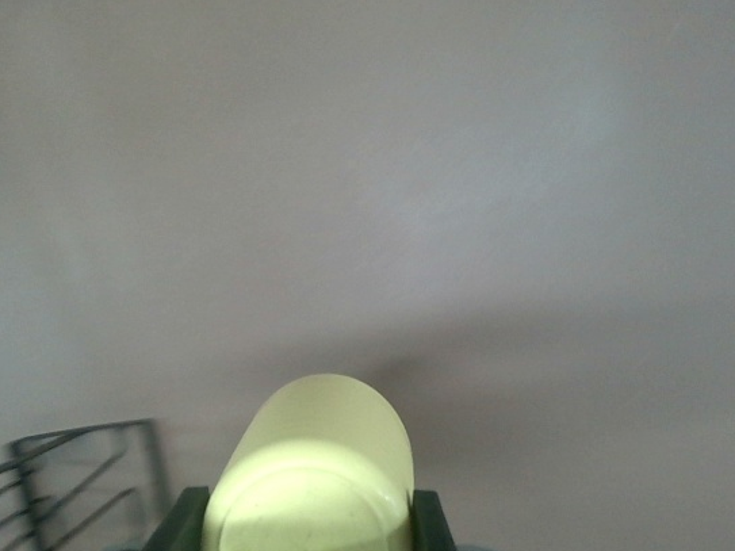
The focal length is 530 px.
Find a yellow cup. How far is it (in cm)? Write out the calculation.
Position in the image: (307, 535)
Endpoints: (207, 507), (407, 514)
Size in pixels = sqrt((407 - 207)**2 + (514 - 507)**2) = 200 px
Real size ~ 5.2 cm
Depth = focal length * real size / size in pixels = 530 * 5.2 / 200 = 13.8 cm
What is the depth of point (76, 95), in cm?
40.1
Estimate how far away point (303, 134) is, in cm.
37.7
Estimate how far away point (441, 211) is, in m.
0.366
